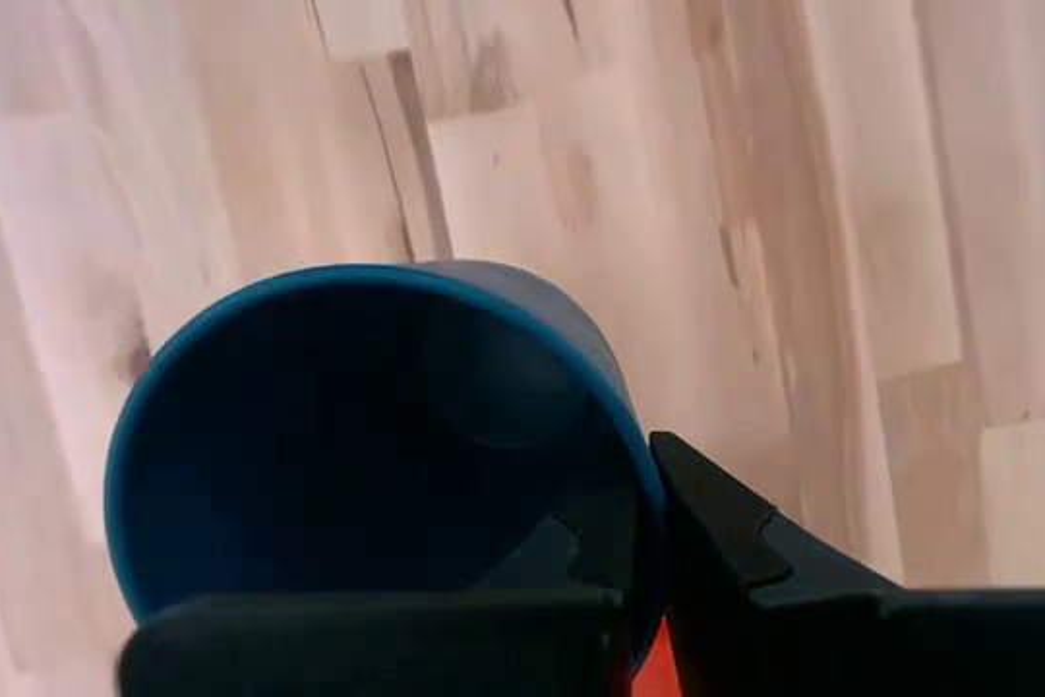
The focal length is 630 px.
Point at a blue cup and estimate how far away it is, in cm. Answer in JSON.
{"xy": [374, 413], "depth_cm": 15.5}
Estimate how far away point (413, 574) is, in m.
0.127
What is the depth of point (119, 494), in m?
0.084
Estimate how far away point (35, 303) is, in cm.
25.6
